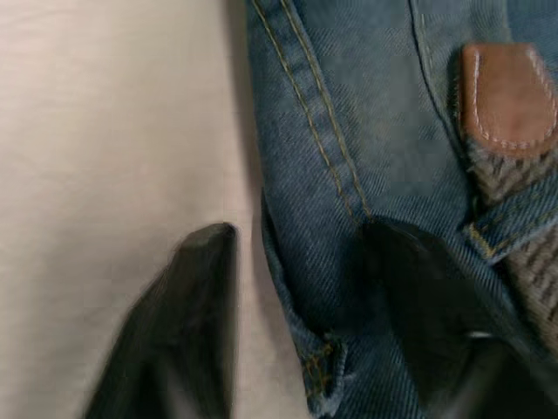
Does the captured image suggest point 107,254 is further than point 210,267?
Yes

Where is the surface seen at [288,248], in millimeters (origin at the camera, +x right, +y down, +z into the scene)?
(3, 12, 100)

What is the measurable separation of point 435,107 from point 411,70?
1.6 centimetres

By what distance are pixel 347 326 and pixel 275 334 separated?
0.02 meters

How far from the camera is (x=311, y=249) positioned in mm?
98

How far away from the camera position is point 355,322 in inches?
3.53

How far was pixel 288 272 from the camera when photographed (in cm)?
9.9

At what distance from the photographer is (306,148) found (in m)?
0.10

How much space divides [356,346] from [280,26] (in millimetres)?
99

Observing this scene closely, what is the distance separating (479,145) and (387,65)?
4.1 centimetres

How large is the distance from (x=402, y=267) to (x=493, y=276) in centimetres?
4.0

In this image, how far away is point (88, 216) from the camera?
10.3cm

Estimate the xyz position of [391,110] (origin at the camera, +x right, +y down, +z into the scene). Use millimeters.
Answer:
(39, -33, 117)

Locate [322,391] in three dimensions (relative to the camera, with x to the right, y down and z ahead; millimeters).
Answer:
(11, 48, 90)

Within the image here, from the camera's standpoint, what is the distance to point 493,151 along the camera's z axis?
0.11 meters

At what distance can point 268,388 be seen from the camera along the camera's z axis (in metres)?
0.09

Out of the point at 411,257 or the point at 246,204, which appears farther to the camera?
the point at 246,204

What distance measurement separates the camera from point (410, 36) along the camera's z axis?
0.404 ft

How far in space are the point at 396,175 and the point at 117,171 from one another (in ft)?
0.29

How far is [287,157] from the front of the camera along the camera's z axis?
0.345ft
